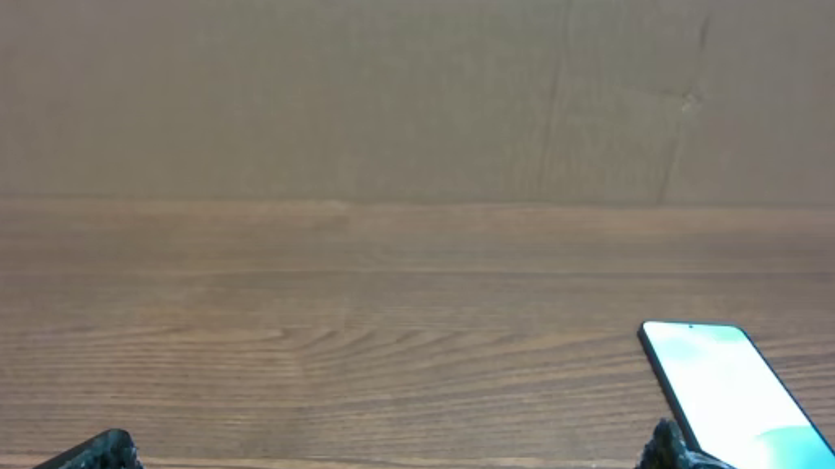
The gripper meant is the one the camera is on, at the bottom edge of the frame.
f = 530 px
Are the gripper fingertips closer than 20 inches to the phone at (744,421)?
yes
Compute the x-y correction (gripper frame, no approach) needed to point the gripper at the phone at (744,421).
right by 8.3 inches / down by 5.8 inches
